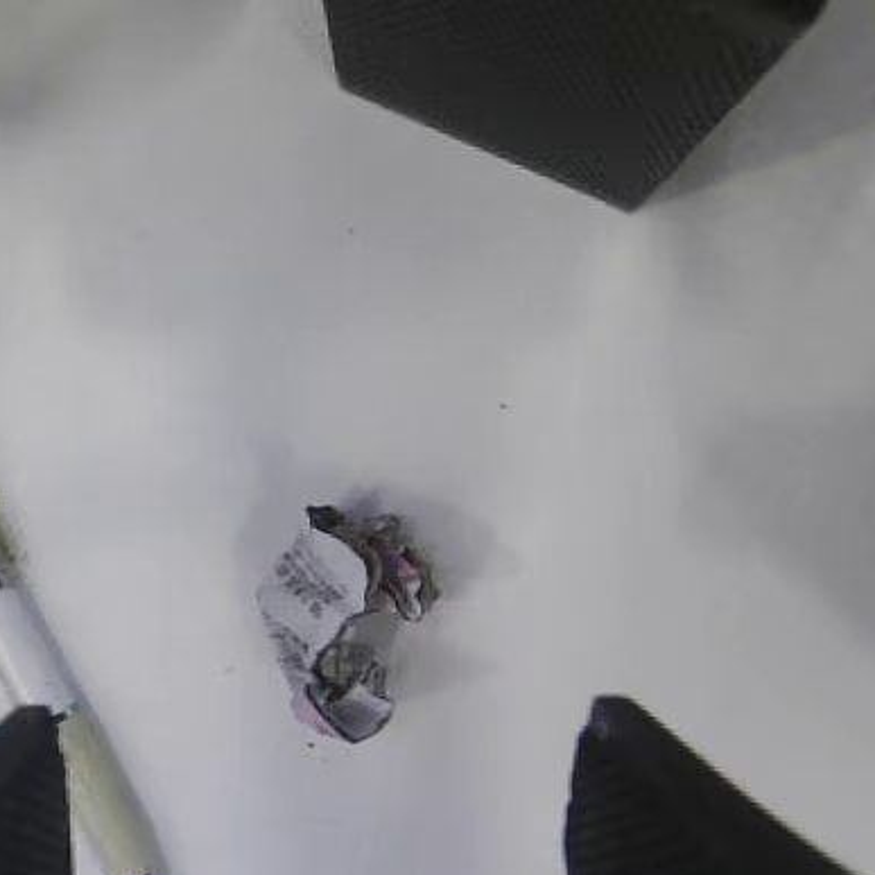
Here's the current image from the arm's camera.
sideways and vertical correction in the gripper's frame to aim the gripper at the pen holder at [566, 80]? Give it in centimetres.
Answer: The in-plane displacement from the gripper axis to the pen holder at [566, 80] amounts to 4.4 centimetres right and 6.0 centimetres up.
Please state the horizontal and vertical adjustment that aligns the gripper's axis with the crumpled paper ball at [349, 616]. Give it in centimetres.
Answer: The gripper should go 0.9 centimetres right and 4.0 centimetres down.
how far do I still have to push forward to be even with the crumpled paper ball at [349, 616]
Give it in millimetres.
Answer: It's 92 millimetres.
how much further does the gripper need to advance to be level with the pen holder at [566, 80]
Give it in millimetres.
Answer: 93 millimetres or so.
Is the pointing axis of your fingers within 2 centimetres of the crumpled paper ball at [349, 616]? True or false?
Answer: False.
